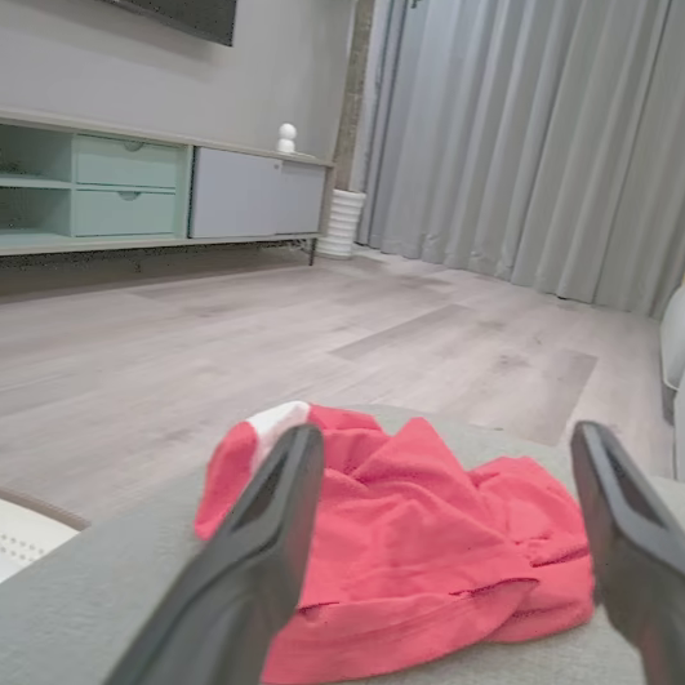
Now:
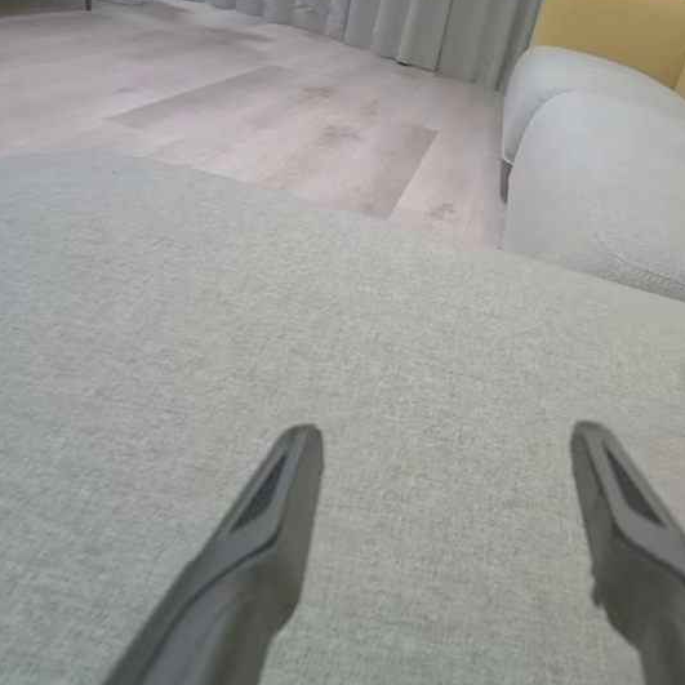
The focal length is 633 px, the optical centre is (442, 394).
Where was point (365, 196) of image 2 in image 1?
[539, 418]
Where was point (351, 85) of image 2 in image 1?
[520, 319]
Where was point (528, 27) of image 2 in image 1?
[680, 264]
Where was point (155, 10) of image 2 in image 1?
[360, 263]
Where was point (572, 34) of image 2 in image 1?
out of view
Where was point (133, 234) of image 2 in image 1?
hidden
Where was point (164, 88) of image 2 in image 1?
[369, 326]
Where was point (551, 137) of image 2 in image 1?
out of view
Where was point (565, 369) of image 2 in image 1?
out of view
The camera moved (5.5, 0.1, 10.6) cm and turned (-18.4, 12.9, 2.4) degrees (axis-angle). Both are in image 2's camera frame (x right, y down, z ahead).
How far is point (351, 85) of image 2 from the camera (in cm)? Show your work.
Same point in image 1: (520, 319)
Lens distortion: small
Without the rotation = (520, 319) rotated by (18.4, -12.9, -2.4) degrees = (368, 96)
Shift in x = 368 − 351 = 17 px
Pixels from centre = 368 − 442 = -74 px
Depth = (focal length × move right − pixels from centre × move ahead) / shift = (633 × 5.5 − (-74) × 10.6) / 17 = (3481.5 − (-784.4)) / 17 = 4265.9 / 17 = 250.9 cm
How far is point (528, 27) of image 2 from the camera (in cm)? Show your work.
Same point in image 1: (680, 264)
Lens distortion: small
Without the rotation = (680, 264) rotated by (18.4, -12.9, -2.4) degrees = (536, 35)
Shift in x = 536 − 528 = 8 px, too small to triangulate
Estimated depth ≈ 323.0 cm
